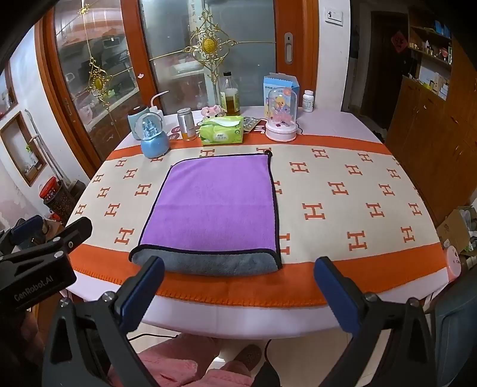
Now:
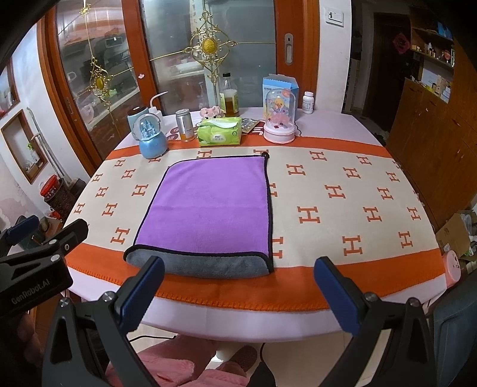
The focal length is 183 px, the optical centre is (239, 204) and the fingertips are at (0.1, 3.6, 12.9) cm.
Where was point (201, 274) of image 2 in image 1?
[209, 272]
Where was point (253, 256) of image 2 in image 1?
[261, 253]
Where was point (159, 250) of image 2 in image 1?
[166, 250]
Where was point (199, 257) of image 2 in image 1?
[207, 256]
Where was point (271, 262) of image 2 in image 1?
[279, 258]
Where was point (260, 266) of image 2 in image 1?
[269, 262]
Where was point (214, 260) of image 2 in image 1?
[222, 258]
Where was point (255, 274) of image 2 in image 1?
[265, 271]
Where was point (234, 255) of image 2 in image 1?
[242, 253]
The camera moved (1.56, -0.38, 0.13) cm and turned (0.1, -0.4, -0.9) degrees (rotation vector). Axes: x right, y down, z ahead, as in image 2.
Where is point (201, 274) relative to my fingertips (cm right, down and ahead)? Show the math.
Same point in image 1: (209, 272)
Lens distortion: small
With the camera's turn undone = (209, 272) rotated by (-0.1, 0.4, 0.9) degrees = (209, 272)
Disparity in x = 209 - 201 = 8 px, too small to triangulate
Estimated depth ≈ 30.2 cm
Right of the camera ≈ -6.7 cm
Down from the camera ≈ 12.3 cm
From the fingertips = (right, down, depth) - fingertips = (-6.7, 12.3, 30.2) - (0.1, 3.6, 12.9) = (-6.8, 8.7, 17.3) cm
Would closing now pinch that exact spot? no
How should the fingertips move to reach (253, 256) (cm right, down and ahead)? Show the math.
Same point in image 1: (261, 253)
Lens distortion: small
With the camera's turn undone = (261, 253) rotated by (-0.1, 0.4, 0.9) degrees = (262, 254)
Disparity in x = 262 - 253 = 9 px, too small to triangulate
Estimated depth ≈ 31.2 cm
Right of the camera ≈ 2.5 cm
Down from the camera ≈ 9.1 cm
From the fingertips = (right, down, depth) - fingertips = (2.5, 9.1, 31.2) - (0.1, 3.6, 12.9) = (2.4, 5.5, 18.3) cm
Would closing now pinch that exact spot? no
